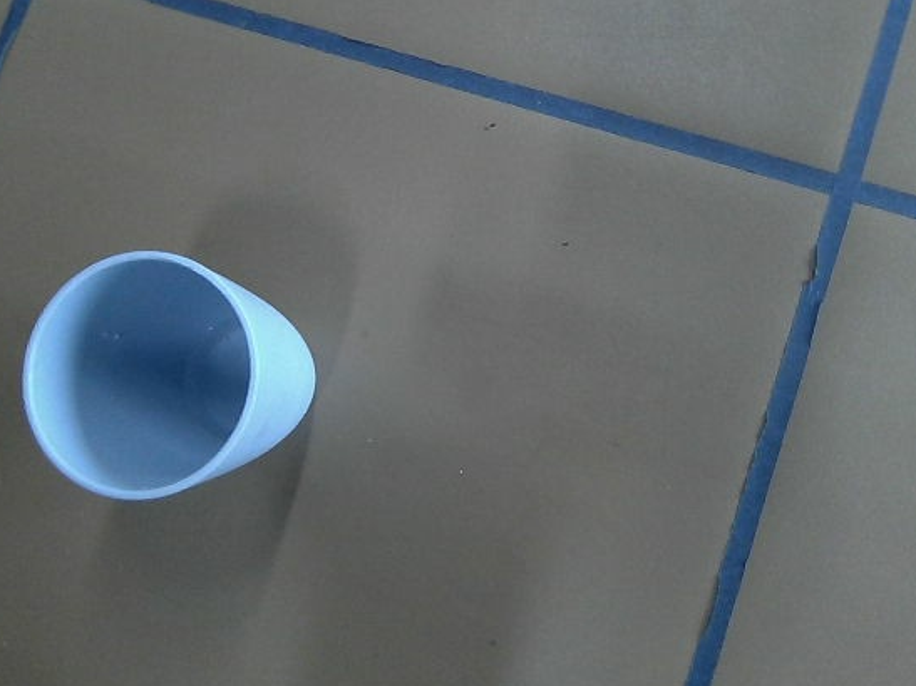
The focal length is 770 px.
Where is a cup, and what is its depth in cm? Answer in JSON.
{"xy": [168, 377], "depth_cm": 32.8}
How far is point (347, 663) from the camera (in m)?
0.33
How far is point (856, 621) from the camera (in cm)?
32.0
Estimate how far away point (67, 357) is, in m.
0.27
